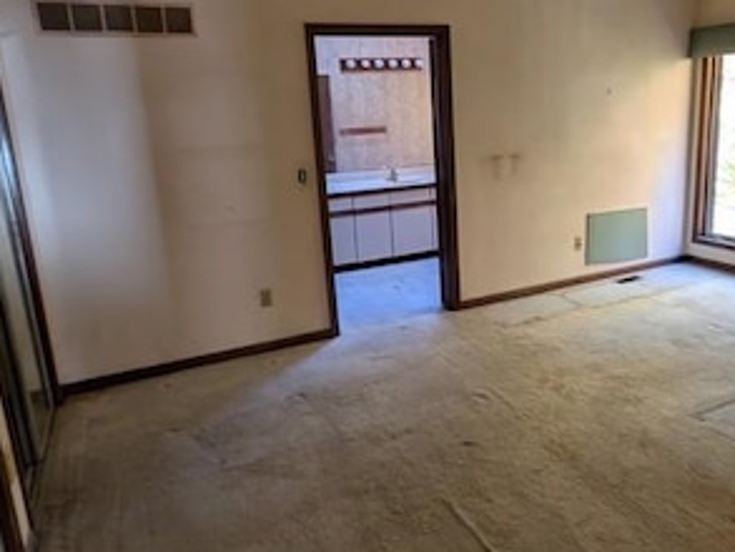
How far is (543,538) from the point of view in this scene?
2160 mm

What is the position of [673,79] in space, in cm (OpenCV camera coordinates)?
(245, -158, 473)

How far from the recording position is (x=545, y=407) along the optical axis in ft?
9.84

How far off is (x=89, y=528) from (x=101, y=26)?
2.35 metres

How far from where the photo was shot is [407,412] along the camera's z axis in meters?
3.08

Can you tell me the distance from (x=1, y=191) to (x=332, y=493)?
6.43 ft

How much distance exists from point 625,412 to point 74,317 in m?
2.87

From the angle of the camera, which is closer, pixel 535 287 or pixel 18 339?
pixel 18 339

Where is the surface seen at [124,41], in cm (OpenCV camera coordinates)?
(-123, -122, 331)

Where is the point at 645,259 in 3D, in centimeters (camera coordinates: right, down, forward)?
(232, -15, 502)

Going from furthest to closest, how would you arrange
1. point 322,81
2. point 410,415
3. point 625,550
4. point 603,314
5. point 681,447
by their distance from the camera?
point 322,81
point 603,314
point 410,415
point 681,447
point 625,550

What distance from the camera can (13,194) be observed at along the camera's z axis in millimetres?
3163

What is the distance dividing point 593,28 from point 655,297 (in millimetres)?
1982

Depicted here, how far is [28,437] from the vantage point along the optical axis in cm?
284

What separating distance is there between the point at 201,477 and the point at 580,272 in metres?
3.25

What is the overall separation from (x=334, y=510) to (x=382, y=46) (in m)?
4.66

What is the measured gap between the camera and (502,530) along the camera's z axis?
222 cm

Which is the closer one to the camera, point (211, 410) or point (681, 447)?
point (681, 447)

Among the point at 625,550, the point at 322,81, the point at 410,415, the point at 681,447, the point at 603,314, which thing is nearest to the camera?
the point at 625,550

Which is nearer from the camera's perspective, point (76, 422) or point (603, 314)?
point (76, 422)

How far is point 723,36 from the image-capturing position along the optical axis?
4.37m

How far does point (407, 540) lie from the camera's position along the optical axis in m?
2.22

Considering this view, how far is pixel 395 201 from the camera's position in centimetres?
565
